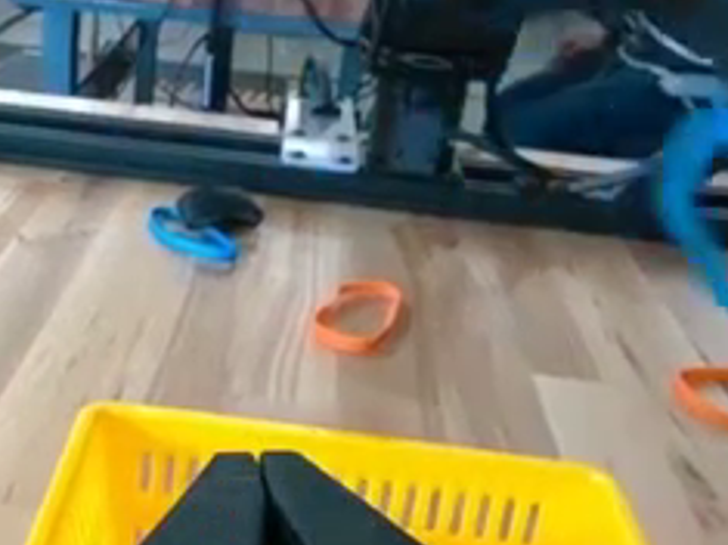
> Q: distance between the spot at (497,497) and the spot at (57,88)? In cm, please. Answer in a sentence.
As the crow flies, the spot at (497,497) to the spot at (57,88) is 157.0 centimetres.
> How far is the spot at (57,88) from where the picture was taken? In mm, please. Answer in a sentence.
The camera sees the spot at (57,88) at a depth of 1704 millimetres.
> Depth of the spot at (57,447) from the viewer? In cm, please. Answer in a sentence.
From where the picture was taken, the spot at (57,447) is about 35.6 centimetres away.
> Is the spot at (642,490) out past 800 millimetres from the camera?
No
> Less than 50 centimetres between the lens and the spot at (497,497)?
Yes
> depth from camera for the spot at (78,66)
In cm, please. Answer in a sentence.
From the lens, the spot at (78,66) is about 171.8 centimetres away.
